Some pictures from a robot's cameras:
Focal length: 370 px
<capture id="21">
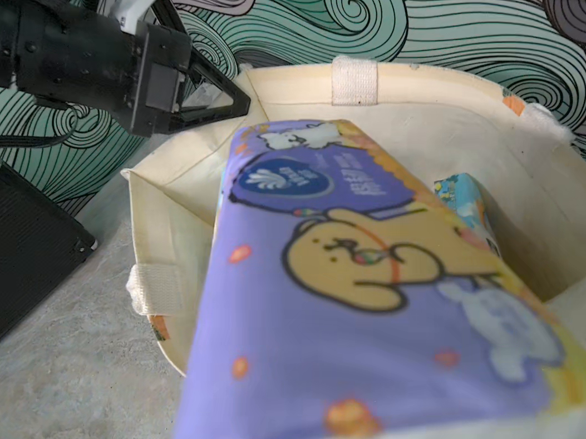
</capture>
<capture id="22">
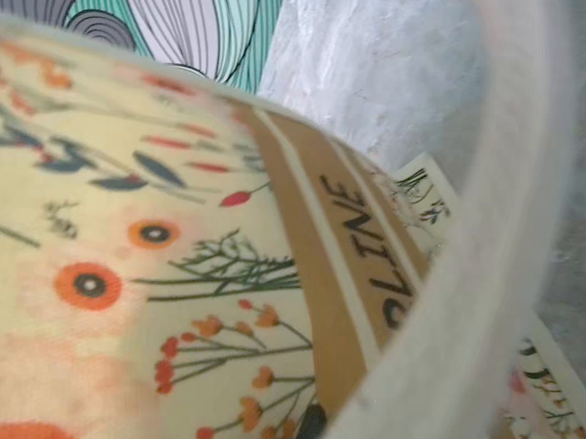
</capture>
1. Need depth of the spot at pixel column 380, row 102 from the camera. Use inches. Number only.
14.4
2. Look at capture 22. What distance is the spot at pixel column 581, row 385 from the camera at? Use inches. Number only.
7.4
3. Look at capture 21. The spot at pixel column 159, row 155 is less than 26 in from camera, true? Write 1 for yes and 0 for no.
1
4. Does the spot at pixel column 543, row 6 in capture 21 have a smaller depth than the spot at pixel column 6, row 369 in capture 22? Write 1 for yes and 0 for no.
0
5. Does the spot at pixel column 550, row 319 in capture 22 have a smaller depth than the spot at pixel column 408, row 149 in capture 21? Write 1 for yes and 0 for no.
1
